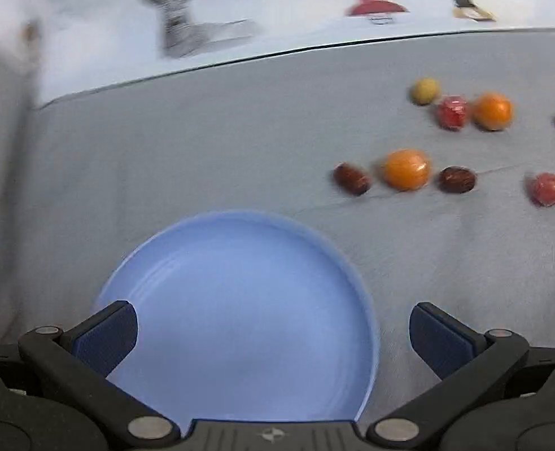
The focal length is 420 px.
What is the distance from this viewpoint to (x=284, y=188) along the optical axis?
355 mm

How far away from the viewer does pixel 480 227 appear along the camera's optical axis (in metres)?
0.32

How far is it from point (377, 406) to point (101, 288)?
8.89 inches

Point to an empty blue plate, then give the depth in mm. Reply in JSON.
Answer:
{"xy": [244, 279], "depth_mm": 306}

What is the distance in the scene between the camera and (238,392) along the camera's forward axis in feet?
0.88

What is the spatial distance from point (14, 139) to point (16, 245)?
0.10m

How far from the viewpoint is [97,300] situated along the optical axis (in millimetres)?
309

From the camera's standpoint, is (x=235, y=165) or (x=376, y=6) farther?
(x=376, y=6)

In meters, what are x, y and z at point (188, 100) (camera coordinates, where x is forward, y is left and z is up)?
(0.417, 0.093, 0.130)

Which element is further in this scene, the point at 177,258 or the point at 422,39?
the point at 422,39

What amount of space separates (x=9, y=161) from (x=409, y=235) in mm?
357

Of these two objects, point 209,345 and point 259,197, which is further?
point 259,197

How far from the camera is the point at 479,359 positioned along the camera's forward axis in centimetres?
8.3

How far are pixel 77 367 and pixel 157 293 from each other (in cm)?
23.0

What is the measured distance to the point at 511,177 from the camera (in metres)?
0.34

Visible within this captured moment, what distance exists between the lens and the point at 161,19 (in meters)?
0.47

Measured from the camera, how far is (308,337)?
0.927 ft

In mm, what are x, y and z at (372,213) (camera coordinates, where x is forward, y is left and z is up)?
(337, -78, 10)
